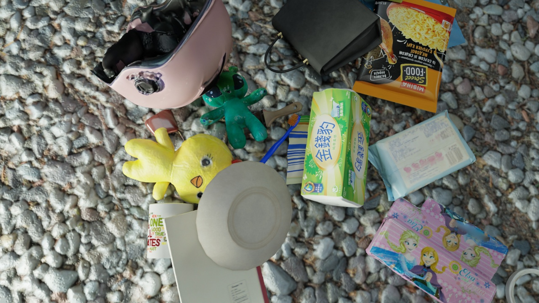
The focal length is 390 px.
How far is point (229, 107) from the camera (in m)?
0.67
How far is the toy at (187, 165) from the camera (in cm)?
67.3
